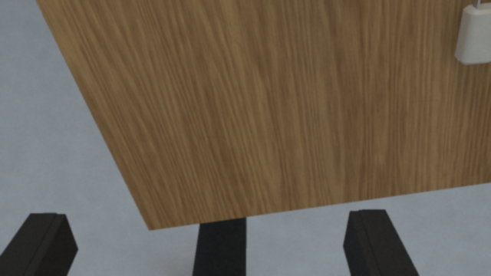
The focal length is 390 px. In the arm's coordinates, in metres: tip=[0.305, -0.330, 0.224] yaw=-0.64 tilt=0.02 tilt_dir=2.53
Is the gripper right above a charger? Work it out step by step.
Charger: pixel (475, 34)
Spot straight below the gripper: (235, 8)
Error right in the image ≈ 0.172 m
Error up in the image ≈ -0.014 m
Image right, in the arm's axes = (cos(yaw), sin(yaw)) = (cos(-0.64), sin(-0.64)) = (0.802, -0.597)
Image up, in the arm's axes = (-sin(yaw), cos(yaw)) = (0.597, 0.802)
Move = error right * image right + error up * image up = 0.172 * (0.802, -0.597) + (-0.014) * (0.597, 0.802) = (0.130, -0.114) m
Goal = tip + move = (0.305, -0.330) + (0.130, -0.114) = (0.435, -0.444) m
Distance to move = sqrt(0.130^2 + (-0.114)^2) = 0.173 m
Lined up (within 0.02 m)? 0.173 >= 0.02, so no
